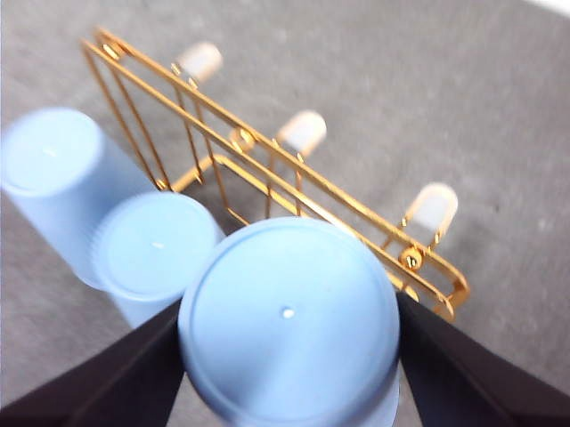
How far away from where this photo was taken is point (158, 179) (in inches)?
14.82

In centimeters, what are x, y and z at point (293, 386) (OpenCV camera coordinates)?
(0.0, 4.1, 9.4)

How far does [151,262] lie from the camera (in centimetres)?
18.4

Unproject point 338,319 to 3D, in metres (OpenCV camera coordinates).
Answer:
(0.012, 0.027, 0.101)

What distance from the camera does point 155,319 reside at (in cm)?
10.4

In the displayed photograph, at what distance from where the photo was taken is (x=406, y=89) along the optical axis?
421 millimetres

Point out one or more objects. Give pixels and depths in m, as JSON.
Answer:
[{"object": "mid cup", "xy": [152, 250], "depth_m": 0.187}]

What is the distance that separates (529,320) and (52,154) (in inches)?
13.50

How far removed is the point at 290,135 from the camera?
0.704ft

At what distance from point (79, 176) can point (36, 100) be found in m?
0.288

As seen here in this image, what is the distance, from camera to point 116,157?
0.230 meters

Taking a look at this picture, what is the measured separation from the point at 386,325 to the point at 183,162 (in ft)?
1.056

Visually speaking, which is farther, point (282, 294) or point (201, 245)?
point (201, 245)

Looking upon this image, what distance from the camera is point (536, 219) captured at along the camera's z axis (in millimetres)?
350

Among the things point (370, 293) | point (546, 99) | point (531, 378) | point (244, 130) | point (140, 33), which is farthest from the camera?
point (140, 33)

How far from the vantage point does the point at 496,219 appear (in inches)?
13.81

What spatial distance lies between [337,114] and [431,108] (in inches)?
3.75

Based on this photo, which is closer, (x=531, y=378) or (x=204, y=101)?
(x=531, y=378)
